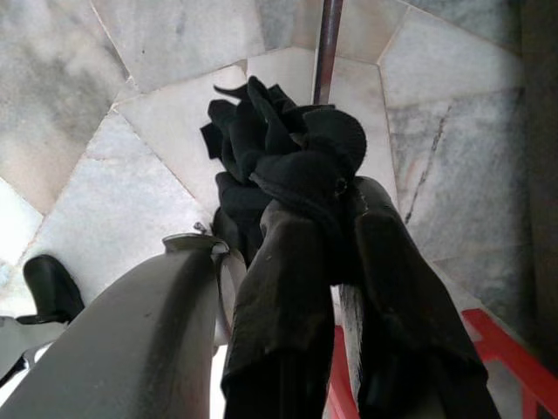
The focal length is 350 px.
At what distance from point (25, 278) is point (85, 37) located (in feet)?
1.446

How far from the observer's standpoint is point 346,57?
0.630 metres

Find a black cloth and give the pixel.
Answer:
(279,148)

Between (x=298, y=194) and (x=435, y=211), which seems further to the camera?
(x=435, y=211)

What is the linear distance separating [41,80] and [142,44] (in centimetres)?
18.7

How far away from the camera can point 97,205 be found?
2.089 ft

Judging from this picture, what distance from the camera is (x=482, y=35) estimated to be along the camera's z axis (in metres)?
0.642

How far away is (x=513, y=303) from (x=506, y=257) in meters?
0.097

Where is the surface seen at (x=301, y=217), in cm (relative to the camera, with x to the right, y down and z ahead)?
(0.4, 0.3, 7.3)

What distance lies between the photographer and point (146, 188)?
2.091 ft

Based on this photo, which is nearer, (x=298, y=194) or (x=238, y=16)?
(x=298, y=194)

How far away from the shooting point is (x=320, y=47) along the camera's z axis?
14.79 inches

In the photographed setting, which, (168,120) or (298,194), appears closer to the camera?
(298,194)

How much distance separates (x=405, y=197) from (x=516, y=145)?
233 millimetres

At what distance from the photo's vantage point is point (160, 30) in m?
0.611

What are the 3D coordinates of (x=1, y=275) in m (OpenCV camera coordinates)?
(-0.511, 0.129, 0.646)

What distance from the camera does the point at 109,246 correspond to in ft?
2.118

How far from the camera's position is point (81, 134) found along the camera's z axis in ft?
2.047
